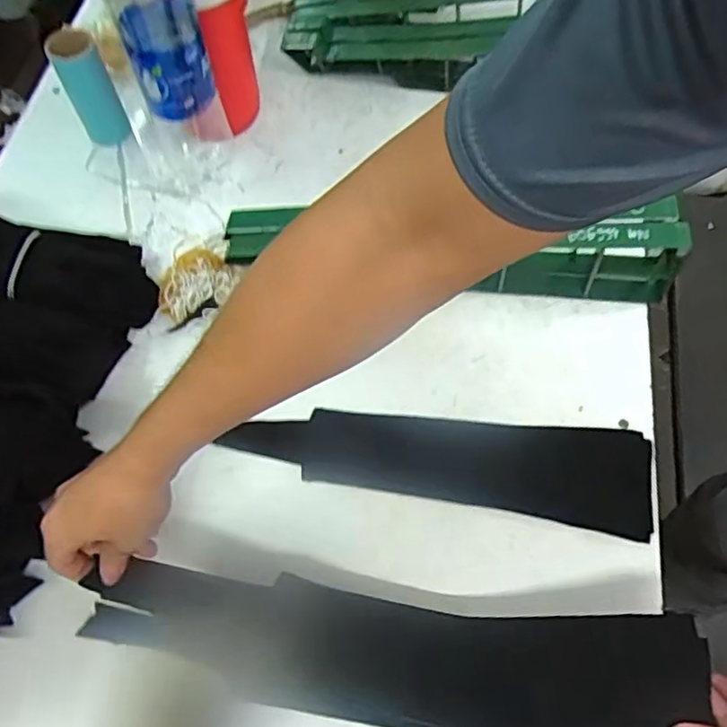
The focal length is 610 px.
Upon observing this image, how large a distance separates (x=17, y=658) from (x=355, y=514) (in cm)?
33.0

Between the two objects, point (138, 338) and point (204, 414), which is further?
point (138, 338)

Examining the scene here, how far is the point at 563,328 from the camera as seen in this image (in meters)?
0.691

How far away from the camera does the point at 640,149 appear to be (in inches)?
8.79

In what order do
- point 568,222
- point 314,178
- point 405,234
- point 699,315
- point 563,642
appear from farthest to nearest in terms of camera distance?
point 699,315
point 314,178
point 563,642
point 405,234
point 568,222

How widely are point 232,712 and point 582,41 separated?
0.553 meters

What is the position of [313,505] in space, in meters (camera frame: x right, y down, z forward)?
(-0.050, 0.142, 0.607)

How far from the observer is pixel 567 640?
1.620 feet

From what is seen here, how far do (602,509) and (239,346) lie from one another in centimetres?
40.8

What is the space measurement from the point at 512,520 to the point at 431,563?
89 millimetres

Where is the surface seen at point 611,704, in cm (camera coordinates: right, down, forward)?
(18.8, 25.8, 46.1)

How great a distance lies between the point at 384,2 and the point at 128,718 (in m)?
0.902

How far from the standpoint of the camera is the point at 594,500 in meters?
0.594

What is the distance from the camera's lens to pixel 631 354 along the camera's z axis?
0.668 meters

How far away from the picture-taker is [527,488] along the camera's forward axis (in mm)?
604

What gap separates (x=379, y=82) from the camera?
85.5cm

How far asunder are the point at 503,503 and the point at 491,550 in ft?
0.158

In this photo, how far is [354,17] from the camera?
0.851 meters

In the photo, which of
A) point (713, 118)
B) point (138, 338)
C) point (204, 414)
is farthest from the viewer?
point (138, 338)

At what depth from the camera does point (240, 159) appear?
2.663ft

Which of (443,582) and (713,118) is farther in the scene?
(443,582)

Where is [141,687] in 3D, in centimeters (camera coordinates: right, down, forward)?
(-19.4, 28.4, 53.3)

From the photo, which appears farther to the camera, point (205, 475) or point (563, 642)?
point (205, 475)
